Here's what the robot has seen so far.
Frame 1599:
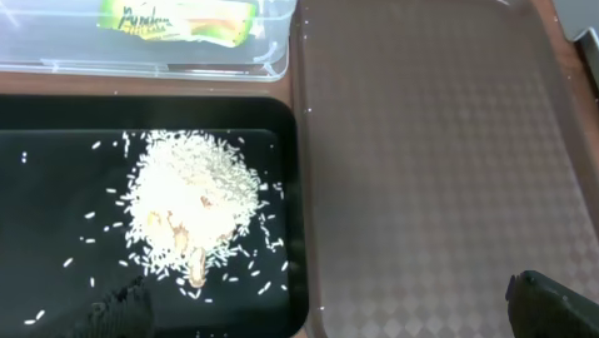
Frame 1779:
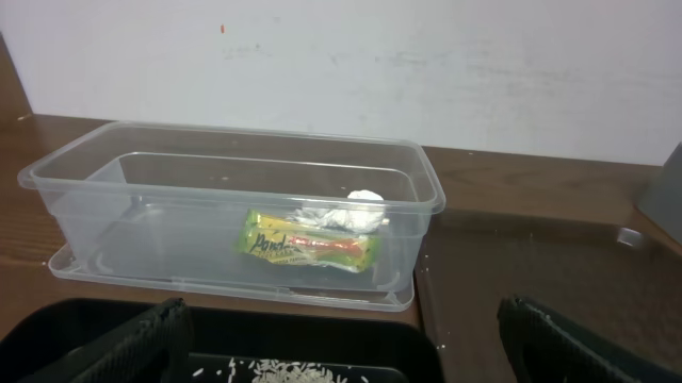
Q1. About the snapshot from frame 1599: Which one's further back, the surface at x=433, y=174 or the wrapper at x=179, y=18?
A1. The surface at x=433, y=174.

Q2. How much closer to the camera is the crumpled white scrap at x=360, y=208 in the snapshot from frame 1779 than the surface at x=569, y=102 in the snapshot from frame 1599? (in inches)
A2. 6.8 in.

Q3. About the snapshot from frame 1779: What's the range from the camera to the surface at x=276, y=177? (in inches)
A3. 15.7 in.

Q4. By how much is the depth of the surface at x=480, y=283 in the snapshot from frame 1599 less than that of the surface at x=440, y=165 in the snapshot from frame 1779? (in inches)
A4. 8.5 in.

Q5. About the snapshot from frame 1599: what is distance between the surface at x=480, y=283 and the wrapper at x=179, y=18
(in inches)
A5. 12.9 in.

